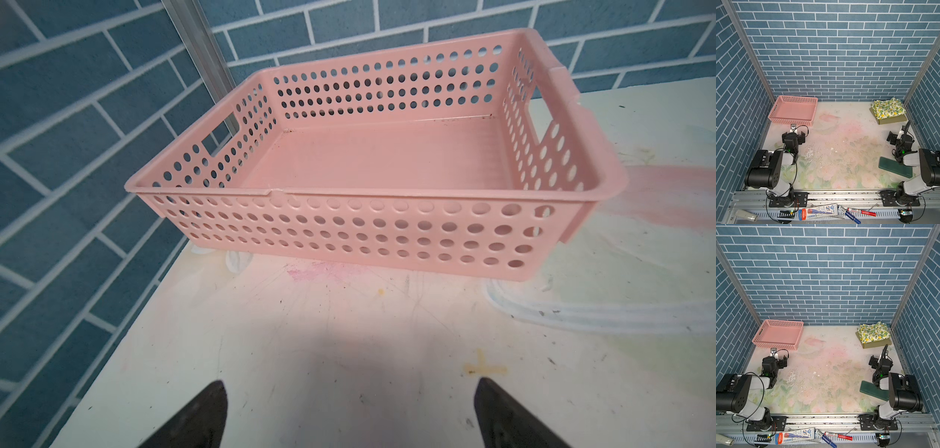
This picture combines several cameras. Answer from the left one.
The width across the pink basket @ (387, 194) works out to 33.3 centimetres.
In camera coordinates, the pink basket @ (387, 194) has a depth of 14.5 centimetres.
